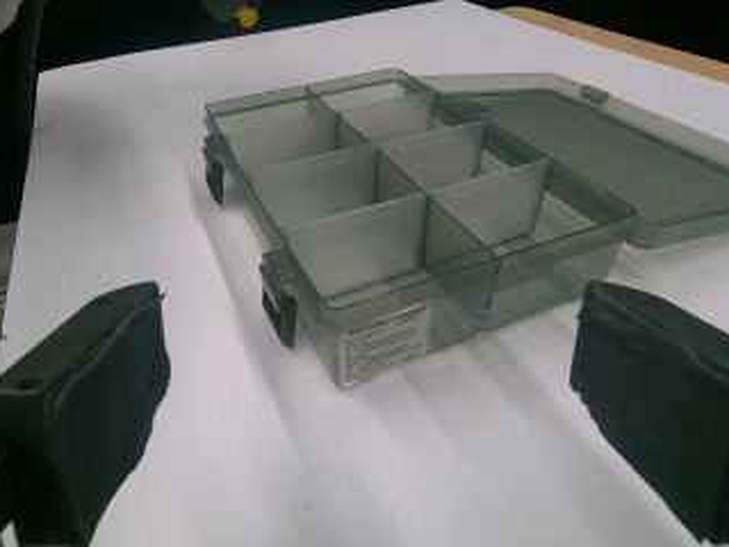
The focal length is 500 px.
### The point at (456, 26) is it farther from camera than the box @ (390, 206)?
Yes

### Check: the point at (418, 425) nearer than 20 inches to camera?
Yes

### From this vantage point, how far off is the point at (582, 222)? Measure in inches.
8.7

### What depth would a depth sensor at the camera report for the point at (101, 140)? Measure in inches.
13.6

